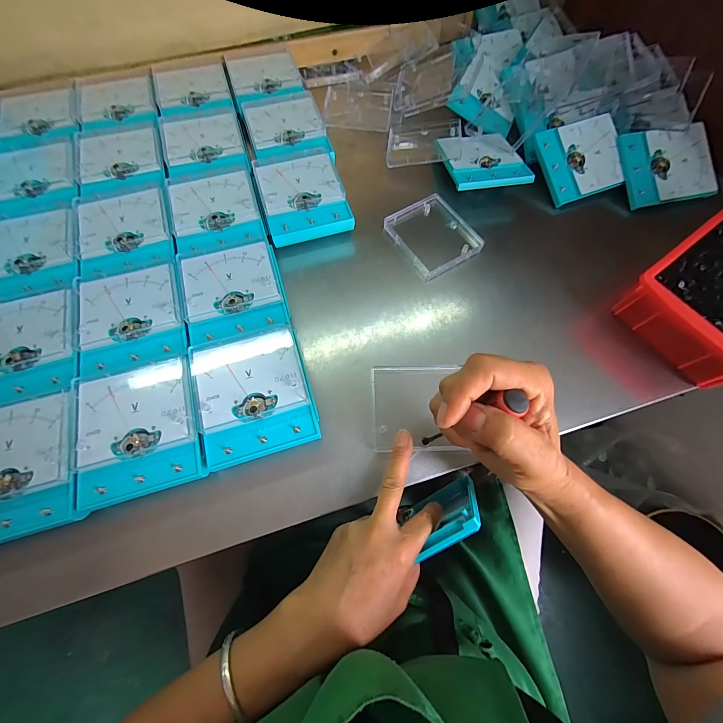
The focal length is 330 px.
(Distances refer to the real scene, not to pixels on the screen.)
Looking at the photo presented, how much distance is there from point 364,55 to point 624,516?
2.259 ft

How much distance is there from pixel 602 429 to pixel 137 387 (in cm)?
99.1

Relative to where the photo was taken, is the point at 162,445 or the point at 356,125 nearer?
the point at 162,445

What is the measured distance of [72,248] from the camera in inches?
13.90

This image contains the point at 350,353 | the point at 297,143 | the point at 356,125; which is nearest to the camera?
the point at 350,353

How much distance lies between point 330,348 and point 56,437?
0.252 metres

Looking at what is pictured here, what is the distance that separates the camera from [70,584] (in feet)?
0.971

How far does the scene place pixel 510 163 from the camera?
0.419 m

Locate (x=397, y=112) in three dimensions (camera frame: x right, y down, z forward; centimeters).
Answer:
(5.3, -37.0, 48.6)

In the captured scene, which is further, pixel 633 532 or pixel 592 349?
pixel 592 349

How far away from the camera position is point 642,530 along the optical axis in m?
0.227

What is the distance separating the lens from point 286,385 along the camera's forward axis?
0.303m

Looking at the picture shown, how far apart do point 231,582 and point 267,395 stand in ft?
1.057

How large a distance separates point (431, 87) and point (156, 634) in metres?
1.360

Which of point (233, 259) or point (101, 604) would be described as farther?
point (101, 604)

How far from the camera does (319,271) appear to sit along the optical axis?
392 mm

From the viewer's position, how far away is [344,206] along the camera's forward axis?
1.272 feet

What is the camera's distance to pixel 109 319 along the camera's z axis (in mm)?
326

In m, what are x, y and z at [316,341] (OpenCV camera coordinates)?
(-0.049, -0.022, 0.355)

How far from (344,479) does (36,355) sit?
318mm

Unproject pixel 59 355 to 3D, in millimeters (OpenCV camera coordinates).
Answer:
(-287, -6, 311)

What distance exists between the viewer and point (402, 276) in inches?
15.23

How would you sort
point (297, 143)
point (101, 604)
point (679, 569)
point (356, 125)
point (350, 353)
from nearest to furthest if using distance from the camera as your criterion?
point (679, 569), point (350, 353), point (297, 143), point (356, 125), point (101, 604)
